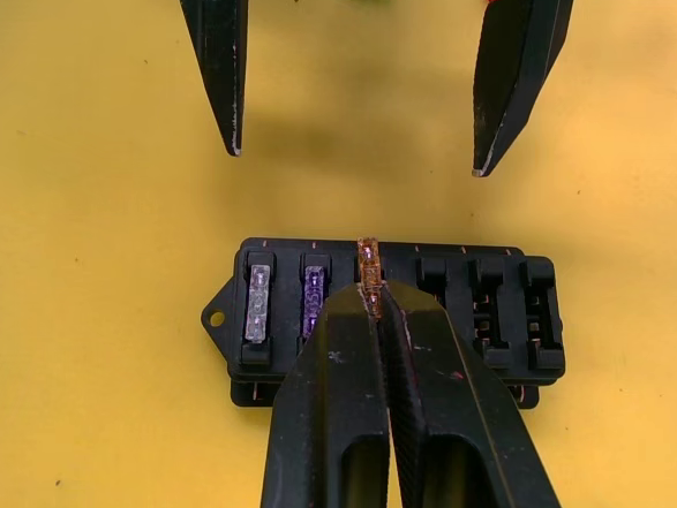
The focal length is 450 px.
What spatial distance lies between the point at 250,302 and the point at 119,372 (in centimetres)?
5.0

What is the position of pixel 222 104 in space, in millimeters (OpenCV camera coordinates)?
(-31, -39, 118)

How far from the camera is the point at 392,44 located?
174 millimetres

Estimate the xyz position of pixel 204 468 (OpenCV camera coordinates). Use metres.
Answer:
(-0.038, 0.060, 0.124)

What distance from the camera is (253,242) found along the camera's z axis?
5.02 inches

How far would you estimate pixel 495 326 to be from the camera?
12.3cm

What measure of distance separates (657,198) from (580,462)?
0.327 feet

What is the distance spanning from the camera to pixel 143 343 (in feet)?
0.431

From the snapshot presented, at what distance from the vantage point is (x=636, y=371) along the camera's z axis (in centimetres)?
14.5

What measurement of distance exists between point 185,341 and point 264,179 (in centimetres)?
5.9

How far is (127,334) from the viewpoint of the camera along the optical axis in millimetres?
132

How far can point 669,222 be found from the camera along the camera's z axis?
6.42 inches

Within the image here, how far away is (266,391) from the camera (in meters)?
0.127

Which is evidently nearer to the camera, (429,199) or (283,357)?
(283,357)

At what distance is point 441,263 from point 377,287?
3.3 cm

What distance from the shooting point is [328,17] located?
17.5cm

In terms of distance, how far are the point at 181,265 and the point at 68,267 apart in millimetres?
34

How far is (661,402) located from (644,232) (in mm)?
59

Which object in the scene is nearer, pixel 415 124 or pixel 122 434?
pixel 122 434

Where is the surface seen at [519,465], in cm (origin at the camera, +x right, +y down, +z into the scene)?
(2.3, 2.7, 5.7)
